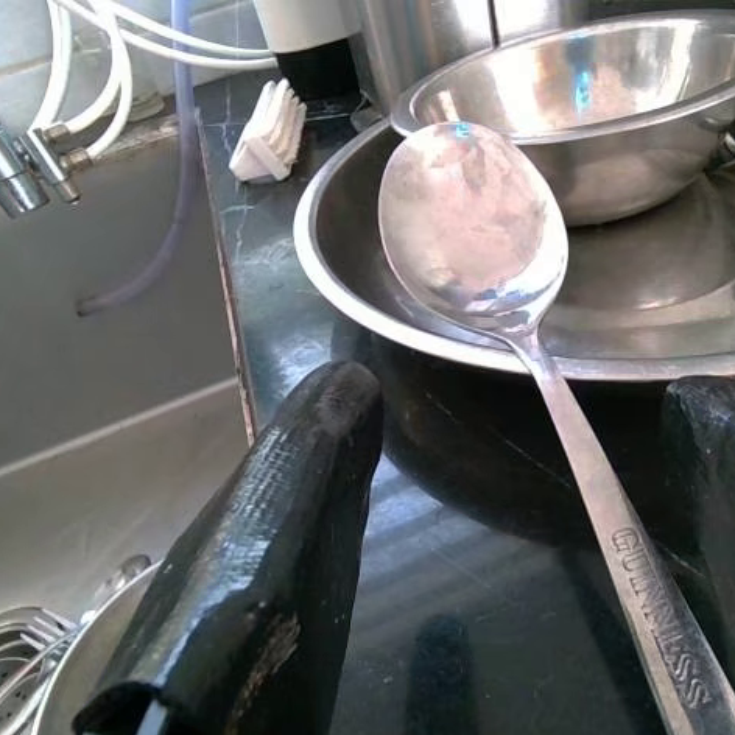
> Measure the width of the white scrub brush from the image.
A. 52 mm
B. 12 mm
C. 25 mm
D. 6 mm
C
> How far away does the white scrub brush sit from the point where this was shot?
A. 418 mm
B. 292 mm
B
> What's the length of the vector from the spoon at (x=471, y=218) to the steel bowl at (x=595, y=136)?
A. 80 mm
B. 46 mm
B
